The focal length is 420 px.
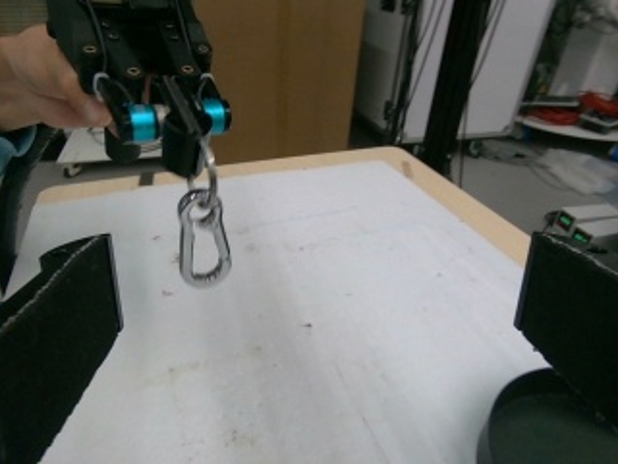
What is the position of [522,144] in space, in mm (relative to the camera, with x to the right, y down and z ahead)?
(1262, -524, 2609)

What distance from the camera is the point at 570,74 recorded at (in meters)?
2.687

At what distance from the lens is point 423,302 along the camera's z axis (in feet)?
1.323

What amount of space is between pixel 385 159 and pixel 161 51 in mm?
572

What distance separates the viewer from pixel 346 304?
0.394 metres

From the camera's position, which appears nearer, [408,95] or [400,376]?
[400,376]

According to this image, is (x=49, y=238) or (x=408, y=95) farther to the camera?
(x=408, y=95)

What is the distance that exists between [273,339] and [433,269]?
19.2 centimetres

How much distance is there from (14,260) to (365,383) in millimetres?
373

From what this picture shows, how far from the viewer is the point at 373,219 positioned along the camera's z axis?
1.719ft

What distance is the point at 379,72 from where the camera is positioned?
89.55 inches

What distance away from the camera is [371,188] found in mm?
598

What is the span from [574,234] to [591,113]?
1357 millimetres

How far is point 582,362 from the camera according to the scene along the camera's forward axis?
0.079m

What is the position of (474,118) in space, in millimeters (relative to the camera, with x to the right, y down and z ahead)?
(913, -630, 2420)

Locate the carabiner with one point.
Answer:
(205, 244)

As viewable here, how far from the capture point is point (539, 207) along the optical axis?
2.004 metres

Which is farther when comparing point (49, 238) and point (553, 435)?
point (49, 238)
